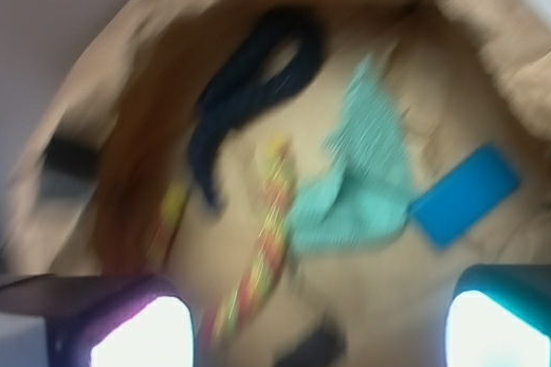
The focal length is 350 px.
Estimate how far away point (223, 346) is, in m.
0.201
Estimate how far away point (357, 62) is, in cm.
20.9
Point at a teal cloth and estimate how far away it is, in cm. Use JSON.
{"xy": [357, 181], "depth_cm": 19.8}
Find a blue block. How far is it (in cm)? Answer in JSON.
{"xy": [465, 196], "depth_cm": 19.6}
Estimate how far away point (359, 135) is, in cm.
19.8
